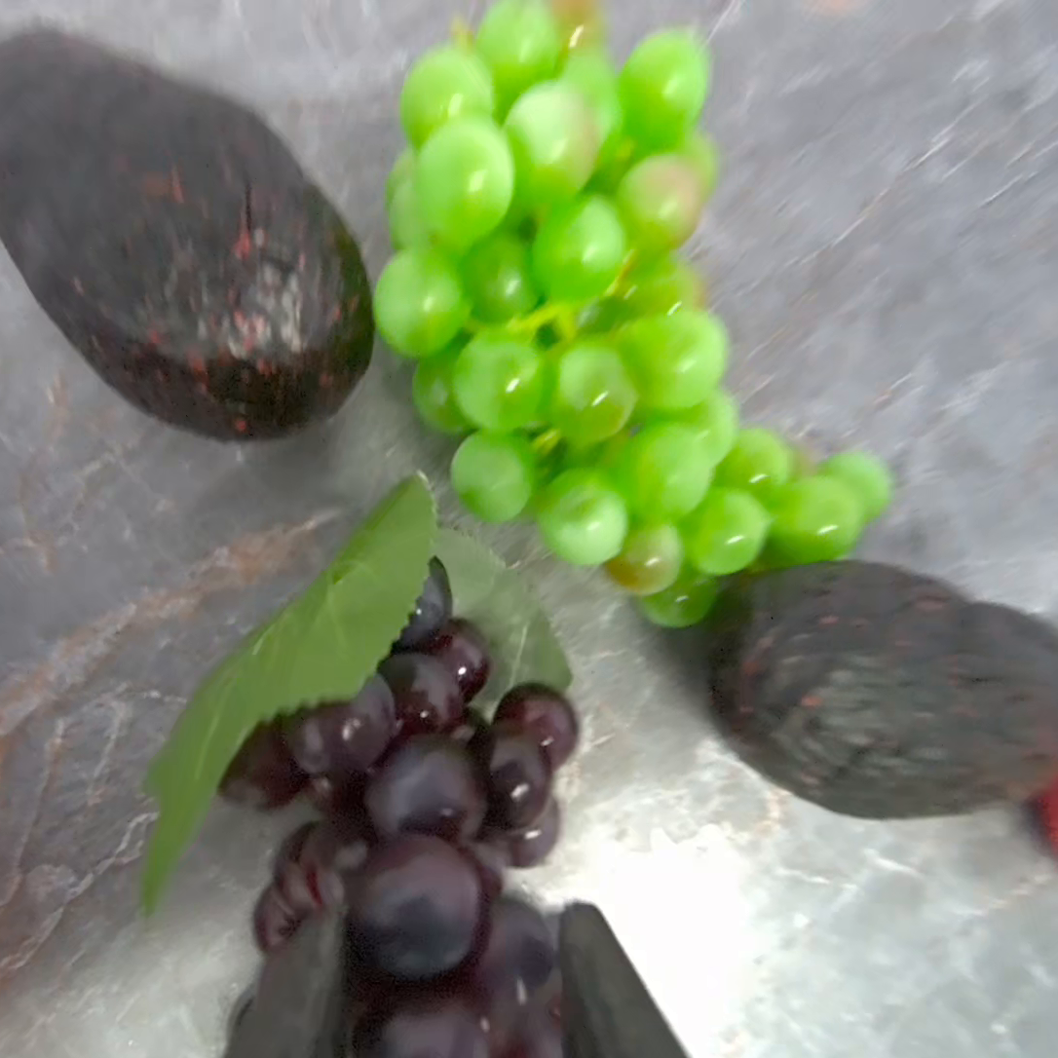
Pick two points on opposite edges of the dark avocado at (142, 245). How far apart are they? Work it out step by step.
True span: about 5.3 cm
Endpoints: (50, 318), (279, 138)
Span in the image = sqrt((279 - 50)^2 + (318 - 138)^2) = 291 px
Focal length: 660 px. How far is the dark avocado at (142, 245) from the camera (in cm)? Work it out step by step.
Depth = focal length * true span / span in the image = 660 * 5.3 / 291 = 12.0 cm
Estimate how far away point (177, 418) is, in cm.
13.4
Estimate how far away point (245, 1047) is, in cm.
6.7
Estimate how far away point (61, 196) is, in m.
0.115
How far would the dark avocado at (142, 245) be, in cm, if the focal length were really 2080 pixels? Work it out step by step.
Depth = focal length * true span / span in the image = 2080 * 5.3 / 291 = 37.9 cm
